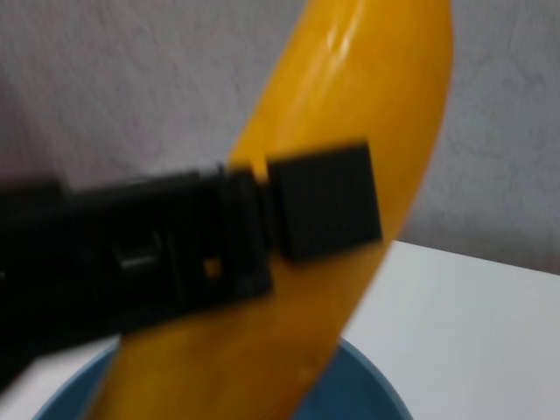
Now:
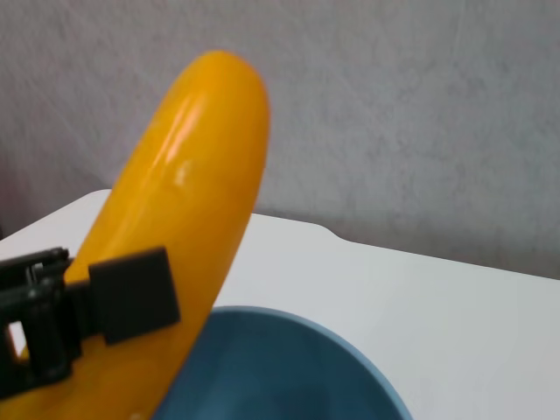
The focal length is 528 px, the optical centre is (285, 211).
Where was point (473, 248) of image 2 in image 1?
[523, 250]
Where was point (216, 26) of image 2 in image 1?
[260, 15]
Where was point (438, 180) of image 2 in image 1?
[489, 179]
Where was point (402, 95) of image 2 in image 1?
[453, 89]
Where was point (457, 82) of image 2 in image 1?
[514, 77]
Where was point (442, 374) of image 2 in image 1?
[494, 383]
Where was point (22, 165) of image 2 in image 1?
[58, 153]
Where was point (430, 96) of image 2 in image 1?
[484, 91]
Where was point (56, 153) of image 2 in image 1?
[93, 141]
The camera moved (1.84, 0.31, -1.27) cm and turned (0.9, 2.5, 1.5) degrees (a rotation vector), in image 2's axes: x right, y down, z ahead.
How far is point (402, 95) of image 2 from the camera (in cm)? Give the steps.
Match in image 1: (453, 89)
Lens distortion: small
With the camera's turn undone = (453, 89) rotated by (-0.9, -2.5, -1.5) degrees = (424, 95)
Disparity in x = 424 - 402 = 22 px
Pixels from centre = 424 - 285 = 139 px
Depth = (focal length · move right - pixels from centre · move ahead) / disparity = (528 · 1.84 - 139 · (-1.27)) / 22 = (971.52 - (-176.53)) / 22 = 1148.05 / 22 = 52.2 cm
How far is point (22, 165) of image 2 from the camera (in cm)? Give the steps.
Match in image 1: (58, 153)
Lens distortion: small
With the camera's turn undone = (58, 153) rotated by (-0.9, -2.5, -1.5) degrees = (29, 167)
Disparity in x = 29 - 22 = 7 px, too small to triangulate
Estimated depth ≈ 97.2 cm
